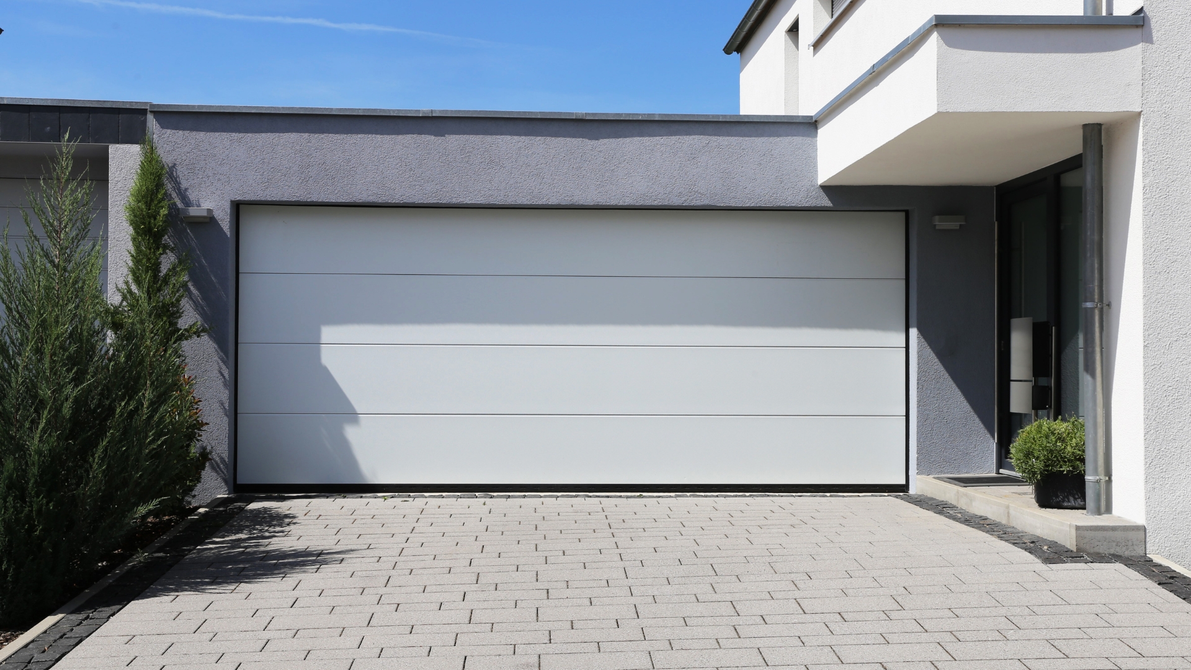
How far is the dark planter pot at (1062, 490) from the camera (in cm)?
583.6
